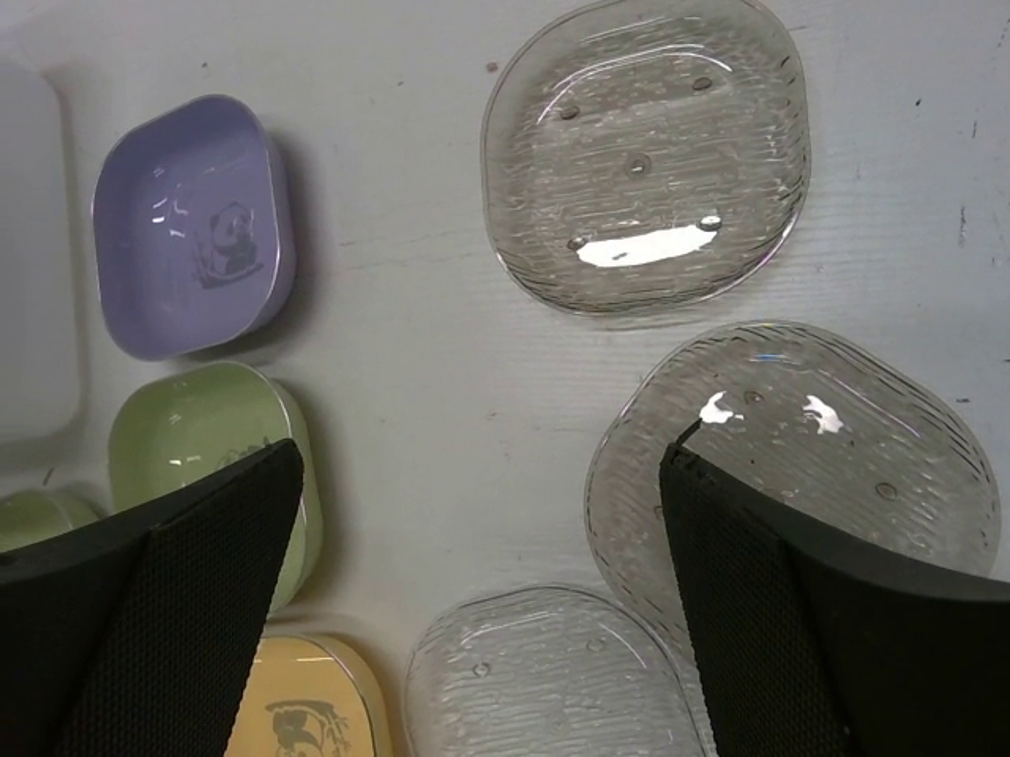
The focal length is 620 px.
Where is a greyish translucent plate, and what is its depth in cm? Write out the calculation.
Position in the image: (647, 141)
Edge pixels: (483, 157), (808, 157)
Size in pixels = 808 − 483 = 325 px
Actual size ≈ 15.4 cm
Depth = focal length × actual size / size in pixels = 620 × 15.4 / 325 = 29.4 cm
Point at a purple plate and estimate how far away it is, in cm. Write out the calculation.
Position in the image: (194, 243)
Edge pixels: (177, 109), (206, 346)
Size in pixels = √((206 − 177)² + (346 − 109)²) = 239 px
Actual size ≈ 14.0 cm
Depth = focal length × actual size / size in pixels = 620 × 14.0 / 239 = 36.3 cm
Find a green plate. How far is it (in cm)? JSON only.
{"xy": [183, 426], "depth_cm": 39.0}
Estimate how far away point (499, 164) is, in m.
0.317
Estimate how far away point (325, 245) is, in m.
0.358
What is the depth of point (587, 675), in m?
0.294
